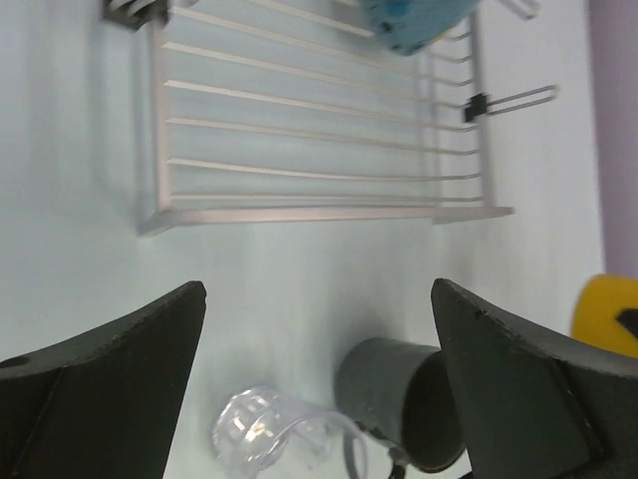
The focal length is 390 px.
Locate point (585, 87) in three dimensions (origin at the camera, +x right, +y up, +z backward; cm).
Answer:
(43.2, 25.5, -63.3)

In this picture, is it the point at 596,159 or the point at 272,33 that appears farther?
the point at 596,159

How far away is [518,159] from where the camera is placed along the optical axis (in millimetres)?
520

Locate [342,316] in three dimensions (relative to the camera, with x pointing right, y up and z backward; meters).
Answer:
(0.018, -0.068, -0.357)

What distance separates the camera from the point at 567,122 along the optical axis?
0.597m

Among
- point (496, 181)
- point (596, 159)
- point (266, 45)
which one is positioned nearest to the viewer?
point (266, 45)

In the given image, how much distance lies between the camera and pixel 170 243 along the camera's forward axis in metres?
0.280

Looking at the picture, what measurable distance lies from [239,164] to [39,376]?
25.8 cm

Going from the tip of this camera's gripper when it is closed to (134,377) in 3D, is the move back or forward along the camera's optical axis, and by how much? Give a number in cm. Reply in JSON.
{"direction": "back", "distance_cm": 5.2}

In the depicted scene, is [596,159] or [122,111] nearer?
[122,111]

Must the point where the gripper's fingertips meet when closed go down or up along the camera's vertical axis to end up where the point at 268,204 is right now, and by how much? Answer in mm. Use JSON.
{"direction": "up", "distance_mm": 49}

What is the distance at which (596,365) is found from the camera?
6.5cm

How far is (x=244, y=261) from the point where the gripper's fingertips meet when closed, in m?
0.171

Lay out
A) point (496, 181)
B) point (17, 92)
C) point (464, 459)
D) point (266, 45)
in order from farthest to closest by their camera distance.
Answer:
point (496, 181) → point (464, 459) → point (266, 45) → point (17, 92)

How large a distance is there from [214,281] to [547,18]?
0.622 metres

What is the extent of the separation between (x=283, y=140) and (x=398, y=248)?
0.521 ft

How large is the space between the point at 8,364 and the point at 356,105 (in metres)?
0.350

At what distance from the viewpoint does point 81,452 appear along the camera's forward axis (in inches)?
3.05

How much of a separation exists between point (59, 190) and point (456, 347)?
25.1 centimetres

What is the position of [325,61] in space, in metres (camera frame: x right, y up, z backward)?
(0.003, 0.167, -0.357)

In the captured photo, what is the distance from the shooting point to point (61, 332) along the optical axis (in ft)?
0.793

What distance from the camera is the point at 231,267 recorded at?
0.303 m

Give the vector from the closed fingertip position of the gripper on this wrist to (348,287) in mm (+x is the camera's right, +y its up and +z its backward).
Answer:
(26, -24, -213)

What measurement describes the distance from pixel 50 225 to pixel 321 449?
27.4cm

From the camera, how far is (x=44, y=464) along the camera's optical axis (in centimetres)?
7.0

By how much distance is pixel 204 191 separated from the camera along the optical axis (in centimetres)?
29.4
